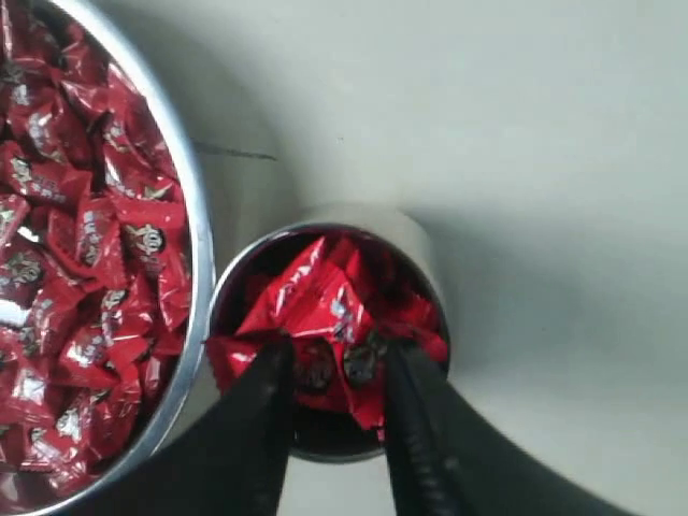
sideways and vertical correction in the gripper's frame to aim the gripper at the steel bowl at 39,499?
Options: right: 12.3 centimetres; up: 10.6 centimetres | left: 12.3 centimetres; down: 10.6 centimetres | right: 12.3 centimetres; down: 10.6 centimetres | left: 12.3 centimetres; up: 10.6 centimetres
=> left: 12.3 centimetres; down: 10.6 centimetres
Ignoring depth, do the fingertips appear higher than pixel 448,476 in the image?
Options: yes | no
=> yes
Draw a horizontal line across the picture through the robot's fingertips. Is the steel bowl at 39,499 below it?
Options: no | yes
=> yes
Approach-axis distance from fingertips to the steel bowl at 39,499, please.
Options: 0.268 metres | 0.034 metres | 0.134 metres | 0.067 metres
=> 0.067 metres
